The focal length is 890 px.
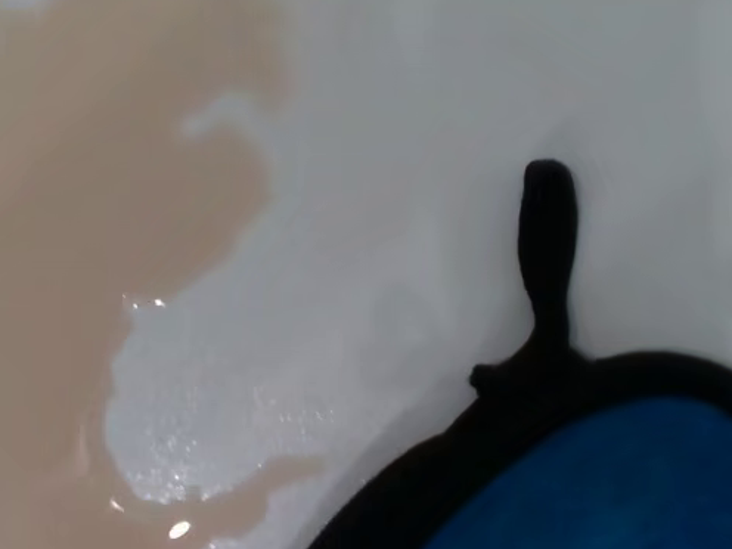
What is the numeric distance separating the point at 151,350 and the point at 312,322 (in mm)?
34

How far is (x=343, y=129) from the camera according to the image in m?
0.19

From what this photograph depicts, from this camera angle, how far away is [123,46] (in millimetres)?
200

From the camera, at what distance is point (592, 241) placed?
183 millimetres

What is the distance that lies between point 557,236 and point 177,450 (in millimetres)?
90

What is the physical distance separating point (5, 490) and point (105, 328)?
39 millimetres

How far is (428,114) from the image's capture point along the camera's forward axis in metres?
0.19

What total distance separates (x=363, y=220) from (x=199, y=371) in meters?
0.05

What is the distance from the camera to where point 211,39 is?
198 millimetres

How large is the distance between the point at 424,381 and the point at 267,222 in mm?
47

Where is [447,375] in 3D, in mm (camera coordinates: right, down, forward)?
(17, 21, 183)

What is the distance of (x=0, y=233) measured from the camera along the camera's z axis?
0.20m

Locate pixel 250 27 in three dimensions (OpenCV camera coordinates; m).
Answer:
(-0.025, -0.054, 0.197)

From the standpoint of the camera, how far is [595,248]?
0.18m

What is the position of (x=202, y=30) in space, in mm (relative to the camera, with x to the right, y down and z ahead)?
(-36, -54, 199)

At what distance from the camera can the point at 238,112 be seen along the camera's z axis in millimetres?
195

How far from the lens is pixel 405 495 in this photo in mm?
178

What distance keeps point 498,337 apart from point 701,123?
0.06 m
